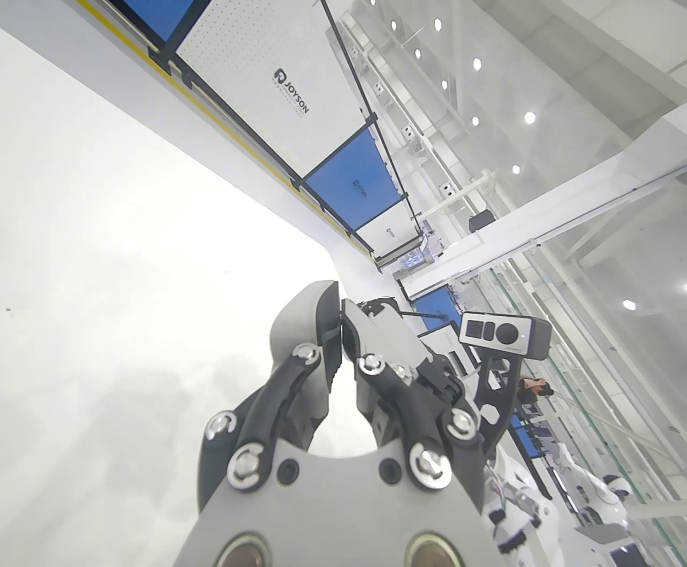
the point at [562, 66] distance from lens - 240 cm
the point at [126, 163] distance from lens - 29 cm
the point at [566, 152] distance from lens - 286 cm
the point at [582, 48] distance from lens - 212 cm
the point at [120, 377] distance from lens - 19 cm
